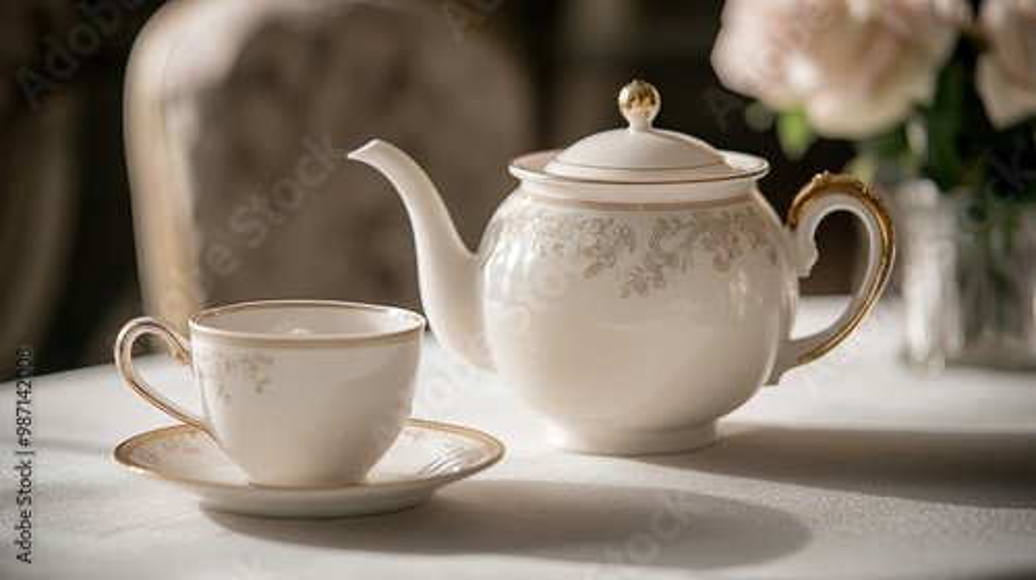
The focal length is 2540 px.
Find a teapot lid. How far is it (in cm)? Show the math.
Pixel: (639, 150)
Opposite edges: (519, 160), (734, 162)
Apparent span = √((734 − 519)² + (162 − 160)²) = 215 px
Real span ≈ 9.0 cm
Depth = focal length × real span ÷ apparent span = 2540 × 9.0 ÷ 215 = 106.3 cm
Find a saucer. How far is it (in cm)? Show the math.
Pixel: (365, 498)
Opposite edges: (117, 460), (502, 452)
Apparent span = √((502 − 117)² + (460 − 452)²) = 385 px
Real span ≈ 15.4 cm
Depth = focal length × real span ÷ apparent span = 2540 × 15.4 ÷ 385 = 101.6 cm
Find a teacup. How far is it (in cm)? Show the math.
Pixel: (293, 384)
Opposite edges: (119, 367), (413, 392)
Apparent span = √((413 − 119)² + (392 − 367)²) = 295 px
Real span ≈ 11.3 cm
Depth = focal length × real span ÷ apparent span = 2540 × 11.3 ÷ 295 = 97.3 cm
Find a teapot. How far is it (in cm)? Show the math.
Pixel: (635, 280)
Opposite edges: (419, 276), (883, 284)
Apparent span = √((883 − 419)² + (284 − 276)²) = 464 px
Real span ≈ 19.2 cm
Depth = focal length × real span ÷ apparent span = 2540 × 19.2 ÷ 464 = 105.1 cm
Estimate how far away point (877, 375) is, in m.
1.259
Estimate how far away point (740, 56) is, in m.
1.281
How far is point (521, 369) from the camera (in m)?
1.062
